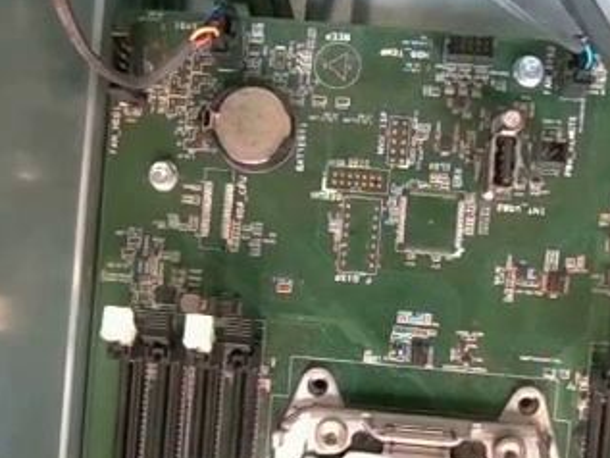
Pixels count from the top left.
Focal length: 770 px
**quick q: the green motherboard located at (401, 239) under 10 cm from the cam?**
No.

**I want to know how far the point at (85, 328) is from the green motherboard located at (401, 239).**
8.7 cm.

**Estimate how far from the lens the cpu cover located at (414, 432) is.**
19.1 cm.

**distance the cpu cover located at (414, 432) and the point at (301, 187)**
7.1 cm.

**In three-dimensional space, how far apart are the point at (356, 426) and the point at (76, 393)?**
7.5 cm.

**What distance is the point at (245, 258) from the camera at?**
20.7 cm.

